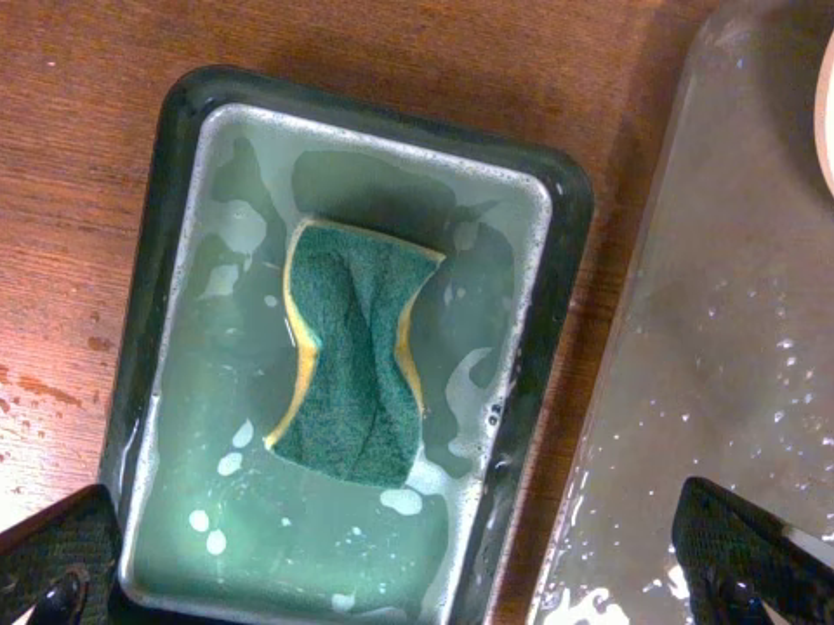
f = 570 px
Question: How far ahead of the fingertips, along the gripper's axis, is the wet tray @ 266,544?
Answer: 14.0 cm

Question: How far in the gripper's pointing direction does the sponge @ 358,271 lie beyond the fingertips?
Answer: 16.7 cm

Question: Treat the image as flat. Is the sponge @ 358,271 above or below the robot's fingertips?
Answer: above

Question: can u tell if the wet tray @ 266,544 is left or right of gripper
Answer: left

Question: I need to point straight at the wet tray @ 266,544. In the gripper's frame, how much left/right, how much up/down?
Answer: 7.1 cm to the left, 16.5 cm down

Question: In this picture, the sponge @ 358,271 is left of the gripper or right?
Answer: left

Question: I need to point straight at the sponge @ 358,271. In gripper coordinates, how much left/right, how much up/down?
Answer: 2.0 cm to the left, 2.3 cm down

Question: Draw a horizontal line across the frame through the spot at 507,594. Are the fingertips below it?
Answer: no

